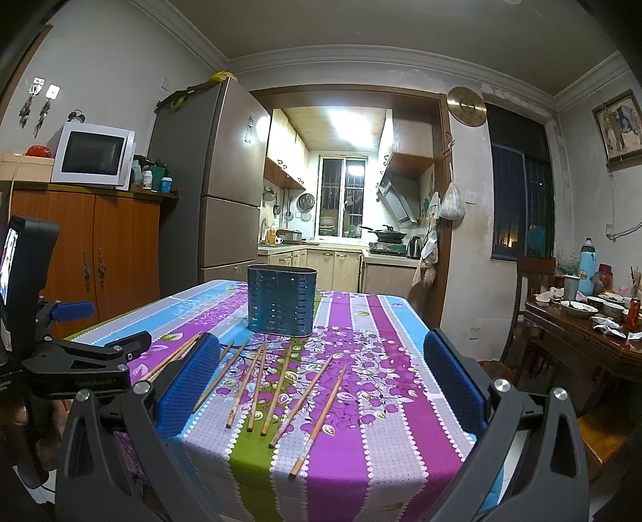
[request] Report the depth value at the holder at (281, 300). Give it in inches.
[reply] about 19.8 inches
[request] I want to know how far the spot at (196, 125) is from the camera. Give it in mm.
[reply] about 1065 millimetres
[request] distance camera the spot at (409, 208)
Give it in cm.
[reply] about 241.9 centimetres
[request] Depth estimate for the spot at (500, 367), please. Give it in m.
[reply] about 1.380 metres
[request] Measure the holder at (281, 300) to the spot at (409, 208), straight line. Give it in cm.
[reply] about 226.2 centimetres
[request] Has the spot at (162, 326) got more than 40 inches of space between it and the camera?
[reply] no
